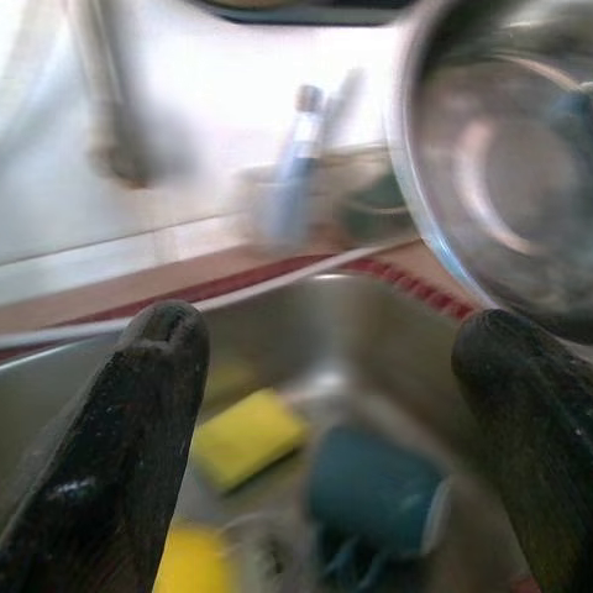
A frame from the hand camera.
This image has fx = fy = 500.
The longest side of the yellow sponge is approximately 100 mm.
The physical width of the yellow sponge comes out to 70 mm.
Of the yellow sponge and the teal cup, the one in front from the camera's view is the teal cup.
